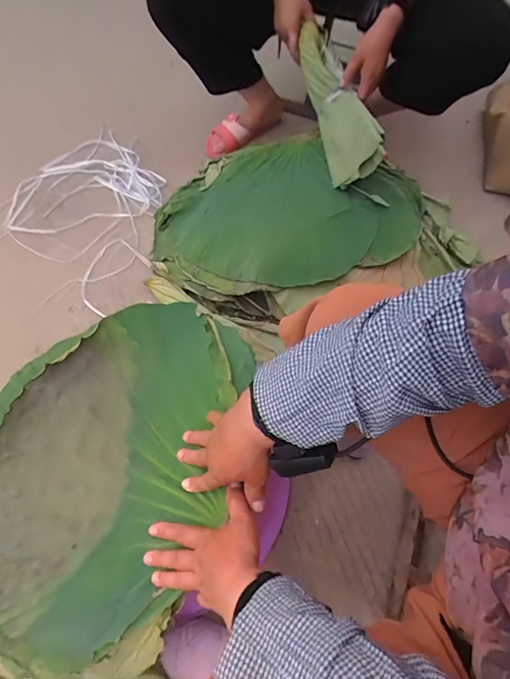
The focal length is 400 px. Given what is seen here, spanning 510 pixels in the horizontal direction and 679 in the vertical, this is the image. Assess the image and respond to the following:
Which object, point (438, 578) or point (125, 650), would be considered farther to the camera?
point (125, 650)

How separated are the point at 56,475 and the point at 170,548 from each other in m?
0.19

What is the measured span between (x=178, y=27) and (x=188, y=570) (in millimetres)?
1342

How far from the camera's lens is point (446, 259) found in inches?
38.15

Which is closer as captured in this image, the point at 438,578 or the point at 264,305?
the point at 438,578

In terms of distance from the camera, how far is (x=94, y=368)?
24.70 inches

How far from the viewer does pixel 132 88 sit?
116.3 cm

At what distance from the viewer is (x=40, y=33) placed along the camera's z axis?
43.14 inches

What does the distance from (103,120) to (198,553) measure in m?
1.32

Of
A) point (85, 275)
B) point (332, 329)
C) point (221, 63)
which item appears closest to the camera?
point (332, 329)

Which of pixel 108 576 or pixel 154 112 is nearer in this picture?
pixel 108 576

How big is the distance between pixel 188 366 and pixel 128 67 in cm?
94.6

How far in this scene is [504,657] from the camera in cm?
25.3

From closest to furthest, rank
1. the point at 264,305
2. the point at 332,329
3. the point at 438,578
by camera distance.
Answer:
the point at 332,329
the point at 438,578
the point at 264,305

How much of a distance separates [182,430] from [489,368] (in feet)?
1.39

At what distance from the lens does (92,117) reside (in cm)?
128.8

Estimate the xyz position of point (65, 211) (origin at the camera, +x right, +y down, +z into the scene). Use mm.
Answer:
(-557, -377, 1186)

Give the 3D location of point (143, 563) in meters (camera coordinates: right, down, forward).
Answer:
(-0.146, 0.292, 0.526)

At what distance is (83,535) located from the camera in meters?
0.54

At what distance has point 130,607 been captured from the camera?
1.732ft

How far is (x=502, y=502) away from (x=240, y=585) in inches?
9.73

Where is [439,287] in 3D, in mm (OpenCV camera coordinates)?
(142, -40, 311)

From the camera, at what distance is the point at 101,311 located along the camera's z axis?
1002mm
